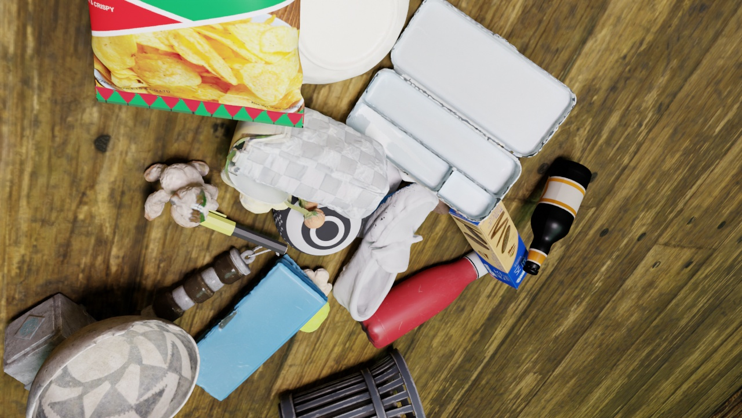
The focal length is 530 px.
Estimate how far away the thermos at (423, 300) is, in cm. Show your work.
Edges: (364, 332), (479, 258)
Physical size across the view ≈ 22.2 cm
Size in pixels = √((479 − 364)² + (332 − 258)²) = 137 px
Distance from the camera = focal length × physical size / size in pixels = 530 × 22.2 / 137 = 85.9 cm
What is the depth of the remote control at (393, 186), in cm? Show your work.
Edges: (394, 165), (362, 237)
Physical size across the view ≈ 11.0 cm
Size in pixels = √((394 − 362)² + (237 − 165)²) = 79 px
Distance from the camera = focal length × physical size / size in pixels = 530 × 11.0 / 79 = 73.8 cm
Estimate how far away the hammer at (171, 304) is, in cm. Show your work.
Edges: (5, 372), (268, 249)
Physical size across the view ≈ 37.3 cm
Size in pixels = √((268 − 5)² + (372 − 249)²) = 290 px
Distance from the camera = focal length × physical size / size in pixels = 530 × 37.3 / 290 = 68.2 cm
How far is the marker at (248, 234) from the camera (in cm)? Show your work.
Edges: (207, 218), (287, 249)
Physical size across the view ≈ 10.8 cm
Size in pixels = √((287 − 207)² + (249 − 218)²) = 86 px
Distance from the camera = focal length × physical size / size in pixels = 530 × 10.8 / 86 = 66.6 cm
